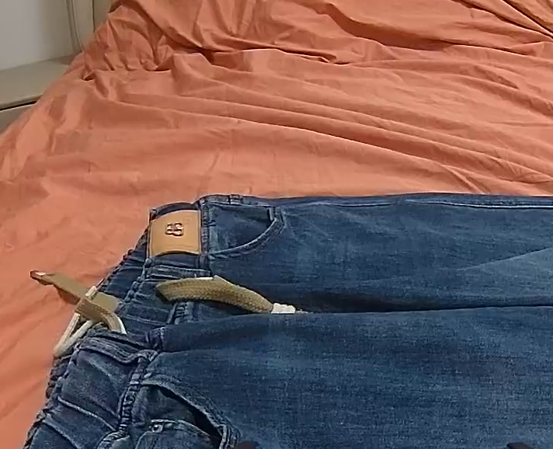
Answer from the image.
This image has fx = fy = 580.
In this picture, how far from the camera is the spot at pixel <545, 421> (mm)? Tell me briefly.
Answer: Roughly 284 millimetres from the viewpoint.
How far does the camera sit from the tan drawstring at pixel <216, 294> (mm)? Answer in a sentence.
Answer: The camera is 392 millimetres from the tan drawstring at pixel <216, 294>.
Find the distance between the spot at pixel <119, 151> and the camera. In mm, please. Tell me briefly.
Answer: About 669 millimetres from the camera.
Please report the distance between the lens and the spot at pixel <186, 434>. In mm, please. Answer in a sentence.
Answer: The spot at pixel <186, 434> sits about 301 millimetres away.
How far would I have to move to get from the tan drawstring at pixel <216, 294> to the spot at pixel <545, 421> in a straight line (mm)? Tell me briefly.
Answer: Around 231 millimetres, point to point.
